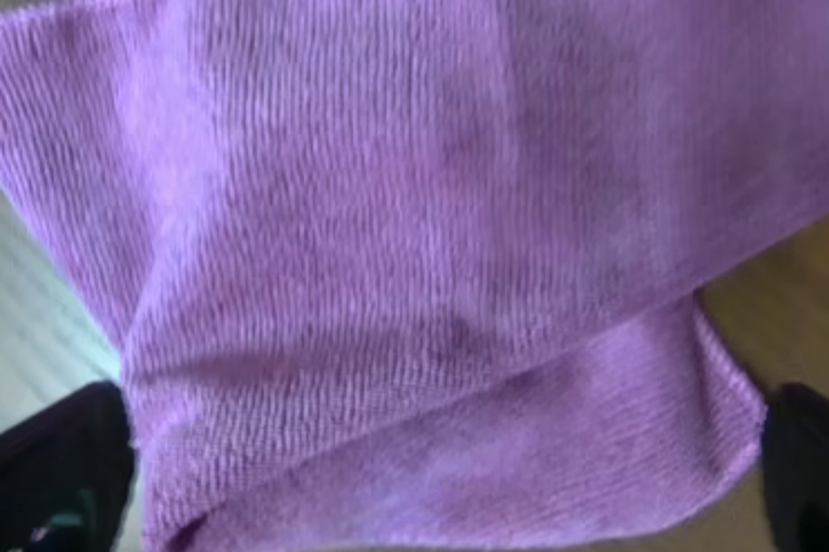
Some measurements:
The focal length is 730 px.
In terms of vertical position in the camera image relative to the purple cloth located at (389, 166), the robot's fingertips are further down.
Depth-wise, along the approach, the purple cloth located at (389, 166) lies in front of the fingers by 9cm.
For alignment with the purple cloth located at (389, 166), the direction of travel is left.
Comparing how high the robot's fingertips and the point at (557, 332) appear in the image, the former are lower.
